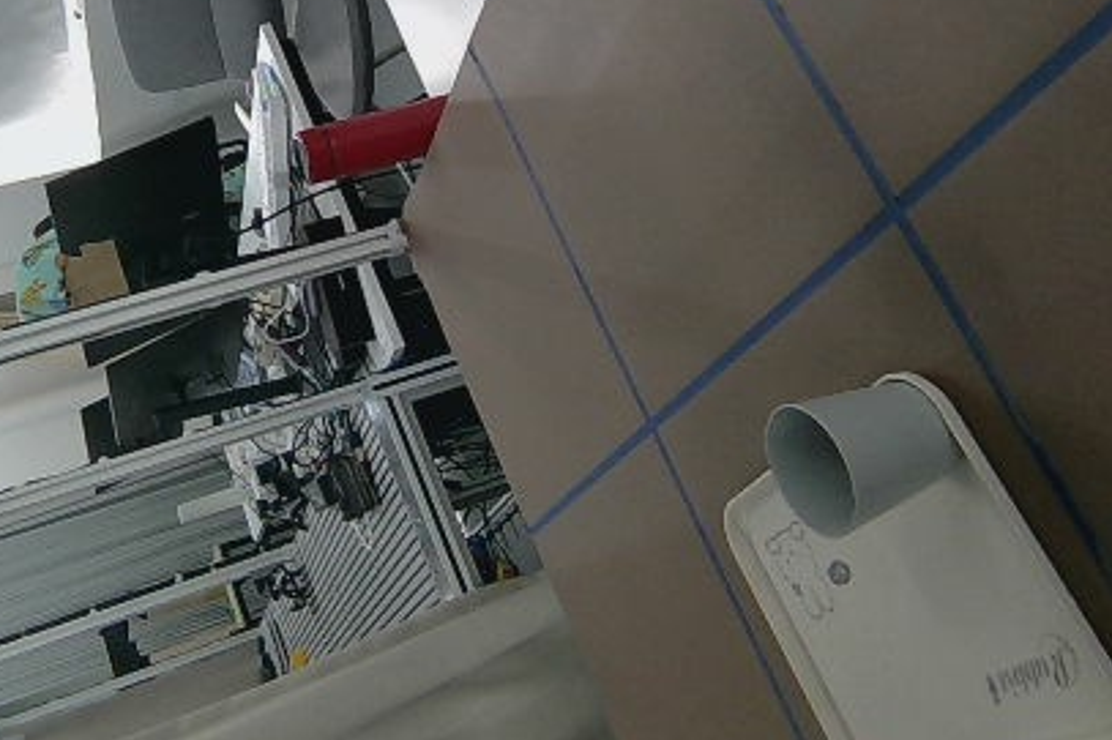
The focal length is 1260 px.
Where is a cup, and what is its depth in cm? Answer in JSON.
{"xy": [856, 451], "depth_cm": 67.7}
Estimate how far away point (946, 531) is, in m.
0.738
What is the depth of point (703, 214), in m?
0.901
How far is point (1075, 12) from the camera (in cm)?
56.4
